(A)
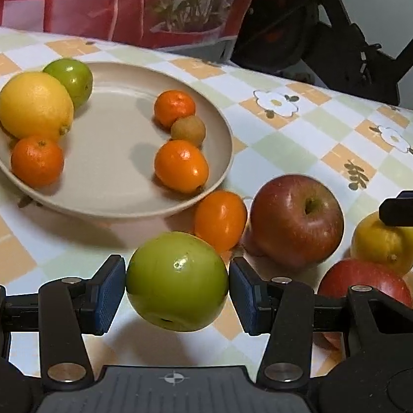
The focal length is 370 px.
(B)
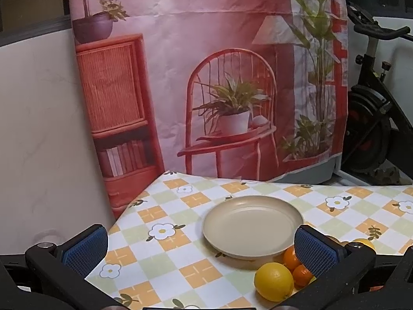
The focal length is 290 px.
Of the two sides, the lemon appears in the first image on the left.
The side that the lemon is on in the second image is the right.
